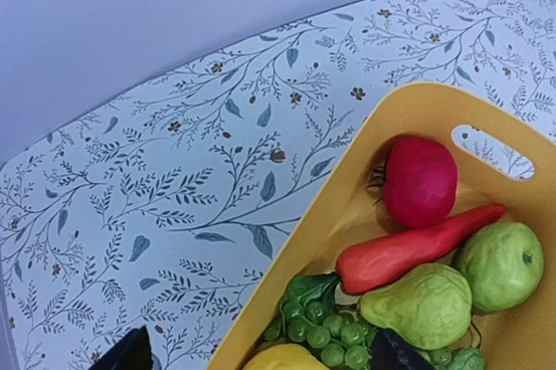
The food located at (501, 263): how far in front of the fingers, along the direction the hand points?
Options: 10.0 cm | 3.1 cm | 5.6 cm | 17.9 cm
10.0 cm

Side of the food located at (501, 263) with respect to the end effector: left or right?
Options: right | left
right

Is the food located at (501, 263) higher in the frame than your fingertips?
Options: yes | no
yes

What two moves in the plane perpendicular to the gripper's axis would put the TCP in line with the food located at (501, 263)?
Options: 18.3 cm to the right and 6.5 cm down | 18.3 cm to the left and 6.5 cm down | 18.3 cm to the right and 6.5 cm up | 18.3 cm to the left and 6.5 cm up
18.3 cm to the right and 6.5 cm down

